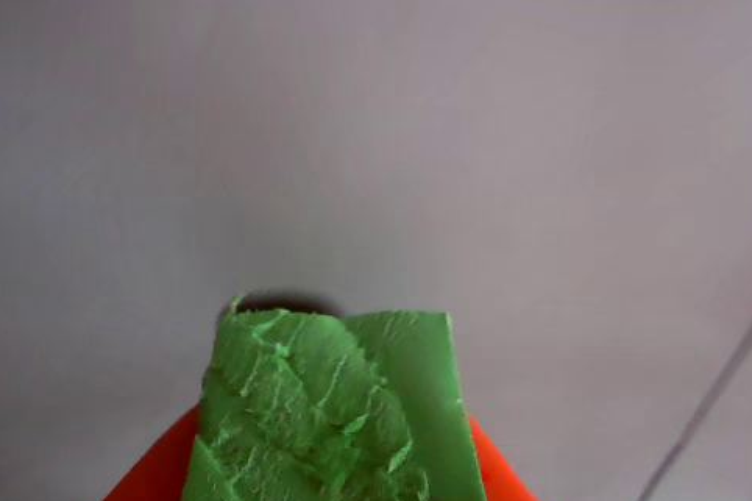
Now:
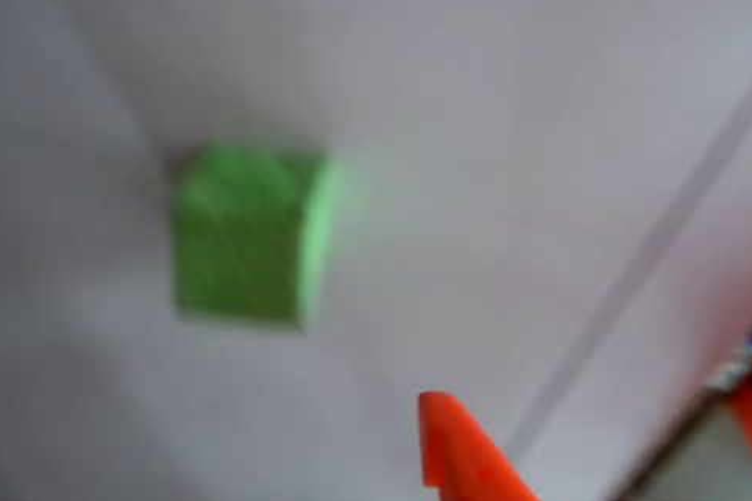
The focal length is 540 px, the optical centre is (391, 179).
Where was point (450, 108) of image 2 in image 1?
[526, 159]
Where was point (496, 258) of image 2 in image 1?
[596, 334]
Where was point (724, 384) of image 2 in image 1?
out of view
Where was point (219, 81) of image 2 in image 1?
[197, 170]
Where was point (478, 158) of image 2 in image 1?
[567, 217]
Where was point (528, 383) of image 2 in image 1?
[638, 466]
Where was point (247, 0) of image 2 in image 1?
[223, 53]
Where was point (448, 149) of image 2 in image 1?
[527, 211]
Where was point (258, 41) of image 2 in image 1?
[246, 107]
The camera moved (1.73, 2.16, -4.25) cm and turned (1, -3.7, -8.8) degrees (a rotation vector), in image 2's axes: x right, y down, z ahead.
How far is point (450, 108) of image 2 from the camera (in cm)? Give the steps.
Match in image 1: (526, 159)
Lens distortion: small
Without the rotation = (526, 159) rotated by (-1, 3.7, 8.8) degrees = (564, 192)
Shift in x = 564 - 450 = 114 px
Pixels from centre = 564 - 391 = 173 px
Depth = (focal length × move right - pixels from centre × move ahead) / shift = (540 × 1.73 - 173 × (-4.25)) / 114 = (934.2 - (-735.25)) / 114 = 1669.45 / 114 = 14.6 cm
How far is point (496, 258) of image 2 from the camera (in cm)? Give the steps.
Match in image 1: (596, 334)
Lens distortion: small
Without the rotation = (596, 334) rotated by (-1, 3.7, 8.8) degrees = (610, 382)
Shift in y = 382 - 258 = 124 px
Pixels from centre = 382 - 179 = 203 px
Depth = (focal length × move down - pixels from centre × move ahead) / shift = (540 × 2.16 - 203 × (-4.25)) / 124 = (1166.4 - (-862.75)) / 124 = 2029.15 / 124 = 16.4 cm
